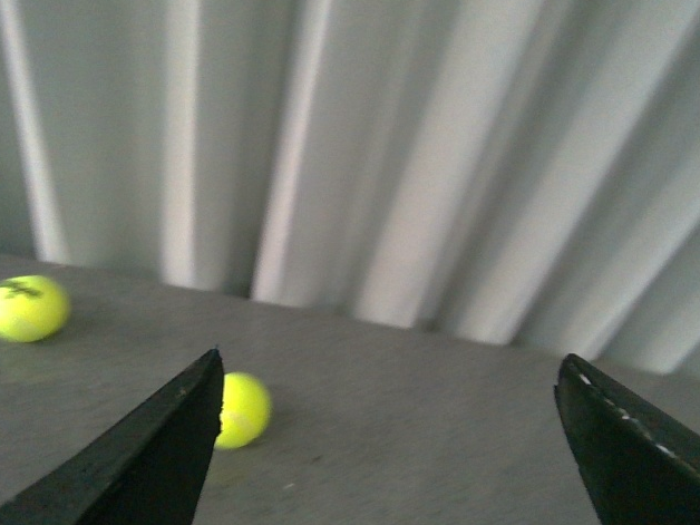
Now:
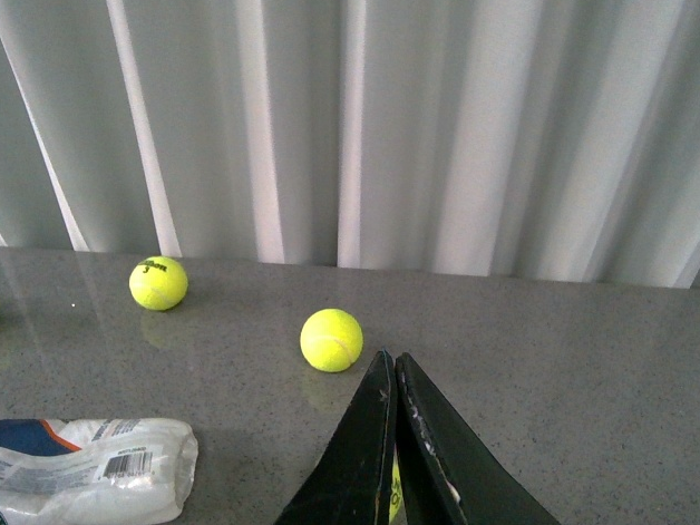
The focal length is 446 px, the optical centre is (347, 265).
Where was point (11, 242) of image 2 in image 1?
out of view
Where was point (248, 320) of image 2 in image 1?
[137, 364]
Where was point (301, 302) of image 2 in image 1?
[204, 344]
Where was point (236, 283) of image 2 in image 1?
[131, 310]
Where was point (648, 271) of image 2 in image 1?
[561, 338]
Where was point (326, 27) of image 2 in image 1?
[274, 40]
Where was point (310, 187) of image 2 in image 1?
[232, 212]
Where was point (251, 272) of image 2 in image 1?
[151, 296]
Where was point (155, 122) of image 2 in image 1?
[45, 109]
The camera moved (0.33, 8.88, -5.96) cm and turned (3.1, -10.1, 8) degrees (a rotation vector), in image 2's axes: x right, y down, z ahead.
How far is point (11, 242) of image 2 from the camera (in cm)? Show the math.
Same point in image 1: out of view, so can't triangulate
Estimated depth ~ 70.7 cm
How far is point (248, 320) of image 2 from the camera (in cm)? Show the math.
Same point in image 1: (137, 364)
Lens distortion: small
With the camera's turn undone = (137, 364) rotated by (-3.1, 10.1, -8) degrees = (240, 405)
Shift in y = 405 - 320 = 85 px
Pixels from centre = 405 - 265 = 140 px
Depth = (focal length * move down - pixels from centre * move ahead) / shift = (446 * 8.88 - 140 * (-5.96)) / 85 = (3960.48 - (-834.4)) / 85 = 4794.88 / 85 = 56.4 cm
